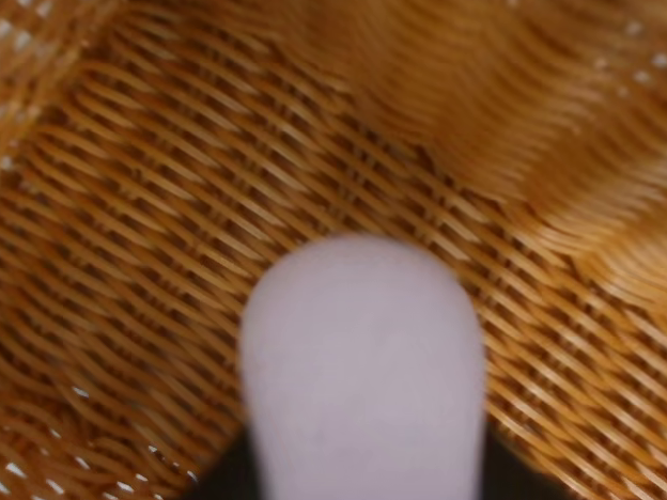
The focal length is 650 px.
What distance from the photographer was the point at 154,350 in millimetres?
180

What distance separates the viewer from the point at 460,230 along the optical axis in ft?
0.57

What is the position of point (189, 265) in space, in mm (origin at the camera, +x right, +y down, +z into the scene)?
(-39, 4, 178)

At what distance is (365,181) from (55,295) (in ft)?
0.29

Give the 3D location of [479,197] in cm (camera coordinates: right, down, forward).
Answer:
(3.9, -1.4, 17.3)

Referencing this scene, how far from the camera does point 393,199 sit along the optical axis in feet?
0.57

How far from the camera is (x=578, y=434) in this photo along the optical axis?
18.2 cm

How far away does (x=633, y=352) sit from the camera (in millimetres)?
178

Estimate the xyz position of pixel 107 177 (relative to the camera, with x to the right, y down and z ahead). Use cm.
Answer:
(-6.0, -1.9, 17.6)

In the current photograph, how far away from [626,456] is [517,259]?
64 mm

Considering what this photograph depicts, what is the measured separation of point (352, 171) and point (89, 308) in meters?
0.08

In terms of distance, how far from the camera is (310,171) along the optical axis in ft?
0.57

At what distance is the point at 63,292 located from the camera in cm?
17.9

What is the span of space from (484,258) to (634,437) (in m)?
0.07

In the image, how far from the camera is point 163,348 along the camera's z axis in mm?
180

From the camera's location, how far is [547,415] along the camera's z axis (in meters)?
0.18

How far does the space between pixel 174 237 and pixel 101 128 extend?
34 millimetres
